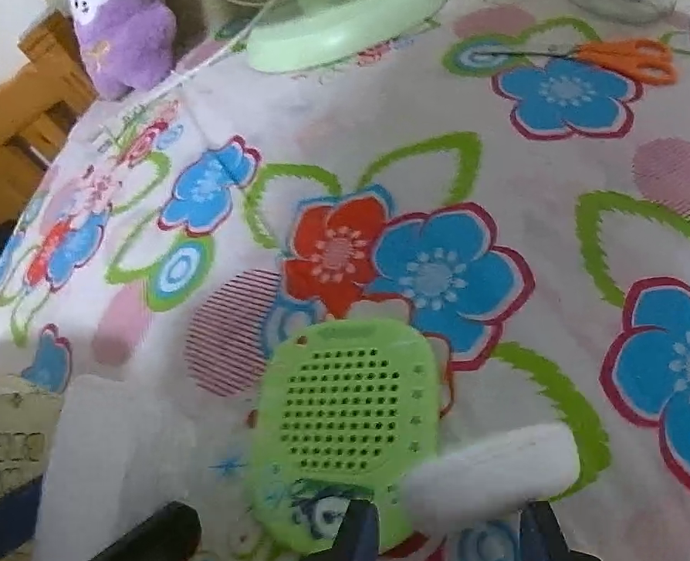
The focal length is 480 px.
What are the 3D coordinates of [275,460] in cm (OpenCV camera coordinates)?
(-2.8, 6.6, 17.0)

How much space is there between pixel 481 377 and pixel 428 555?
6.7 centimetres

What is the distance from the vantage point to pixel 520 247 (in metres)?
0.19

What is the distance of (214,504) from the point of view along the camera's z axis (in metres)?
0.18

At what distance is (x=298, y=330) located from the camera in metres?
0.20

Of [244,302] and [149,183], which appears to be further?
[149,183]

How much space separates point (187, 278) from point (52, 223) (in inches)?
9.59

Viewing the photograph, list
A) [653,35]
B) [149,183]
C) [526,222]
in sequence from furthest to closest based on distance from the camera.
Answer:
[149,183], [653,35], [526,222]

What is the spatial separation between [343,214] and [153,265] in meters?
0.13

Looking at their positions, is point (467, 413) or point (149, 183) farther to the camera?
point (149, 183)

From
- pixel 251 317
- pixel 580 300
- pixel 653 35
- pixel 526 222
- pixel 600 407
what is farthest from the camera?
pixel 653 35

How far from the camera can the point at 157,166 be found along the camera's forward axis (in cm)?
34.8

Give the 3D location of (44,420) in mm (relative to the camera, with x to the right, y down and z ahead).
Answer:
(-145, 53, 185)

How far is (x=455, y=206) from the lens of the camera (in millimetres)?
213

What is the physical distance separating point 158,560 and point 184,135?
0.32 metres

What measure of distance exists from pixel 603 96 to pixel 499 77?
62mm

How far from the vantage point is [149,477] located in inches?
4.85

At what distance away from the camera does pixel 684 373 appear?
0.446 ft

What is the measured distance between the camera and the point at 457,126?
0.803 feet

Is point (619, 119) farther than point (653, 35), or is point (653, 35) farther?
point (653, 35)

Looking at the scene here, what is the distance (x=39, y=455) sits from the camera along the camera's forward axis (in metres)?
0.18

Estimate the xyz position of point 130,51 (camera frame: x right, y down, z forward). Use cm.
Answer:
(-23.3, -25.1, 42.6)
